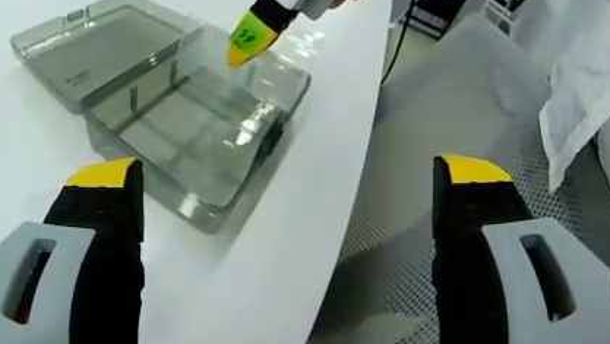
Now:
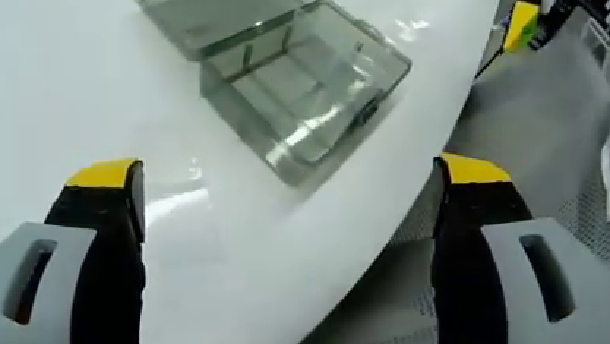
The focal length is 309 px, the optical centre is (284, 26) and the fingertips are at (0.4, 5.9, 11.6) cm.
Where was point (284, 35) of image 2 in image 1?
[170, 70]
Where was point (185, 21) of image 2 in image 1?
[66, 69]
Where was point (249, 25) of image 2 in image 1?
[132, 64]
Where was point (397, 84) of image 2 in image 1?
[299, 102]
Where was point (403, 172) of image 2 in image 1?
[328, 192]
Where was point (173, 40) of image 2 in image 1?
[55, 92]
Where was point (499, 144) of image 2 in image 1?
[420, 139]
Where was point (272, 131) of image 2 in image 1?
[174, 179]
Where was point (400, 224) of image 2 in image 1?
[343, 240]
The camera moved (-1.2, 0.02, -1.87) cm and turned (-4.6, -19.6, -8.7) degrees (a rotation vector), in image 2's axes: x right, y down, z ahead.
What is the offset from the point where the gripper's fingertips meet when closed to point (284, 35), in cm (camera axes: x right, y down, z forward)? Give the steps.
In image 1: (170, 70)
Lens distortion: small
With the camera's turn undone = (170, 70) rotated by (4.6, 19.6, 8.7) degrees = (277, 34)
Parallax in x = 277 − 284 = -7 px, too small to triangulate
Estimated depth ≈ 30.4 cm
Right of the camera = (x − centre x) × depth ÷ focal length = (284 − 284) × 30.4 ÷ 309 = 0.0 cm
Down from the camera = (y − centre y) × depth ÷ focal length = (35 − 26) × 30.4 ÷ 309 = 0.9 cm
From the fingertips = (right, down, depth) − fingertips = (0.0, 0.9, 30.4) − (0.4, 5.9, 11.6) = (-0.4, -5.0, 18.8) cm
Between the fingers? no
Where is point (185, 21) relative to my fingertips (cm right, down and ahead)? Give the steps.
In image 1: (66, 69)
Lens distortion: too large to triangulate
Estimated depth ≈ 27.2 cm
Right of the camera ≈ -9.1 cm
Down from the camera ≈ -0.5 cm
From the fingertips = (right, down, depth) − fingertips = (-9.1, -0.5, 27.2) − (0.4, 5.9, 11.6) = (-9.5, -6.4, 15.6) cm
Between the fingers? no
